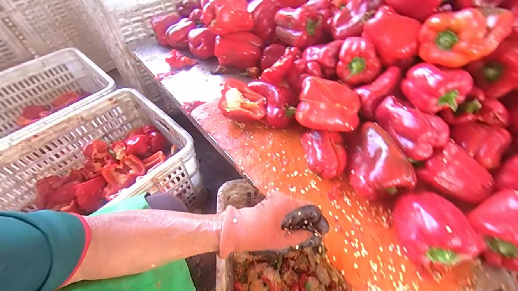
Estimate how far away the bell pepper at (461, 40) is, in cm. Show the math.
Edge pixels: (418, 38), (514, 21)
Real span ≈ 14.9 cm
Span in pixels = √((514 − 418)² + (38 − 21)²) = 97 px
Focal length ≈ 230 px
Distance from the camera = focal length × real span ÷ span in pixels = 230 × 14.9 ÷ 97 = 35.3 cm
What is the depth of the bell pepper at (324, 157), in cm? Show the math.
Edge pixels: (324, 130), (324, 177)
Real span ≈ 8.0 cm
Span in pixels = 177 − 130 = 47 px
Distance from the camera = focal length × real span ÷ span in pixels = 230 × 8.0 ÷ 47 = 39.1 cm
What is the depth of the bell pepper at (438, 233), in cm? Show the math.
Edge pixels: (398, 240), (483, 240)
Real span ≈ 11.6 cm
Span in pixels = 483 − 398 = 85 px
Distance from the camera = focal length × real span ÷ span in pixels = 230 × 11.6 ÷ 85 = 31.4 cm
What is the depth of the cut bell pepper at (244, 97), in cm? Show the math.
Edge pixels: (218, 103), (266, 102)
Real span ≈ 9.7 cm
Span in pixels = √((266 − 218)² + (103 − 102)²) = 48 px
Distance from the camera = focal length × real span ÷ span in pixels = 230 × 9.7 ÷ 48 = 46.5 cm
